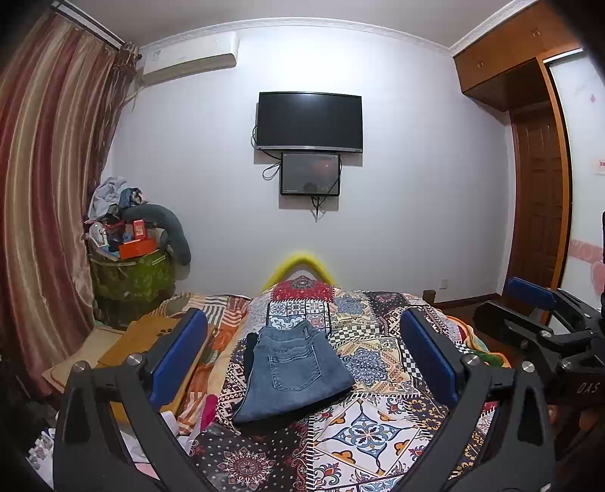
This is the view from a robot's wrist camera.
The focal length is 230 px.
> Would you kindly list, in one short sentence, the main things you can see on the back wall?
There are two dark screens with cables and a white air conditioner on the back wall.
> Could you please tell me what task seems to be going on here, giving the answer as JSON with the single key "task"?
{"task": "folding a pair of jeans on a bed"}
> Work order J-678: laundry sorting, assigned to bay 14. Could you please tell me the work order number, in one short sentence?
The work order number is J-678.
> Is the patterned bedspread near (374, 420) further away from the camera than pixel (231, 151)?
no
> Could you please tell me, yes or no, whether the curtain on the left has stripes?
Yes, it is striped.
